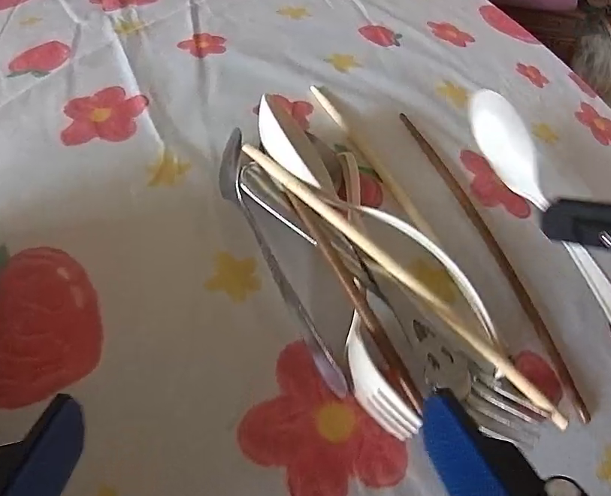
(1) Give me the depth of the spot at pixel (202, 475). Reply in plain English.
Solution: The estimated depth of the spot at pixel (202, 475) from the camera is 15.2 centimetres.
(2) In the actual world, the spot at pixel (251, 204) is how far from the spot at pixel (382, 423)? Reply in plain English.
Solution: Straight-line distance, the spot at pixel (251, 204) to the spot at pixel (382, 423): 12.0 centimetres.
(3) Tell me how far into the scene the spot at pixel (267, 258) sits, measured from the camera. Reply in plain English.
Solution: The camera depth at the spot at pixel (267, 258) is 21.0 centimetres.
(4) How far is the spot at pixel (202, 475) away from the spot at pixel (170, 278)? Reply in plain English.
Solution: Straight-line distance, the spot at pixel (202, 475) to the spot at pixel (170, 278): 8.6 centimetres.
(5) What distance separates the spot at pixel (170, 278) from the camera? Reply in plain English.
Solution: The camera is separated from the spot at pixel (170, 278) by 19.7 centimetres.
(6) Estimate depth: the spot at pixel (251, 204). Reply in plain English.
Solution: The camera sees the spot at pixel (251, 204) at a depth of 22.6 centimetres.
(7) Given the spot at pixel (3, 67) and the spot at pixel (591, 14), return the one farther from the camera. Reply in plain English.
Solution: Of the spot at pixel (3, 67) and the spot at pixel (591, 14), the camera is farther from the spot at pixel (591, 14).
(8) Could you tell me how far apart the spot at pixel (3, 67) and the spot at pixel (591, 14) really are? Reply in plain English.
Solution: Measured in 3D, the distance from the spot at pixel (3, 67) to the spot at pixel (591, 14) is 169.9 centimetres.
